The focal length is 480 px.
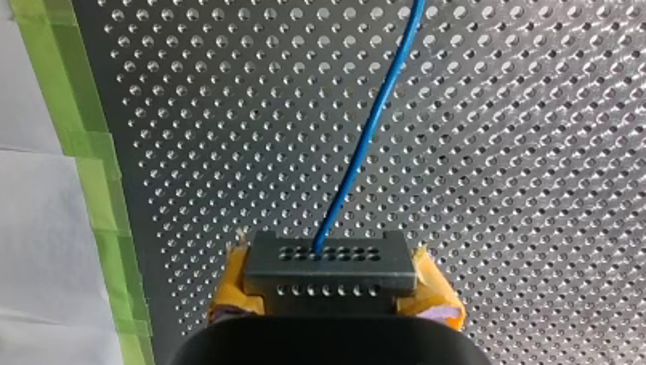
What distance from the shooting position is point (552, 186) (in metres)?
0.421

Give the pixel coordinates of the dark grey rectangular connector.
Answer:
[329, 256]

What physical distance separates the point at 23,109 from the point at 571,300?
0.547 m

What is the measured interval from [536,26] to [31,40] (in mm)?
395

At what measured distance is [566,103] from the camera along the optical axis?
0.387 meters

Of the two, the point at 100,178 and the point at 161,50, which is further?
the point at 100,178

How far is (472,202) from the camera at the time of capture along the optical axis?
0.436 metres

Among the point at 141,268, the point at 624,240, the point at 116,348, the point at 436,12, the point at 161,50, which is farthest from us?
the point at 116,348

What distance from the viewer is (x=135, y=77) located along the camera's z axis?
0.404 m

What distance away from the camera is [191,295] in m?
0.526

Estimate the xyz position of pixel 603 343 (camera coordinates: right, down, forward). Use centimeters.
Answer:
(29.6, 17.0, 50.7)

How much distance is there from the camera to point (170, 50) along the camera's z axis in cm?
39.0

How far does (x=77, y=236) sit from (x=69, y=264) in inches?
1.87

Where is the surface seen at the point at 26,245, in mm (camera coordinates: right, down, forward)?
(-320, 69, 522)

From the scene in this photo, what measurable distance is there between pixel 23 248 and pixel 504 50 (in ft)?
1.701

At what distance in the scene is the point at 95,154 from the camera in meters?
0.445

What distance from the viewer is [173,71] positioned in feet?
1.308

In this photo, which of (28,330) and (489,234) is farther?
(28,330)
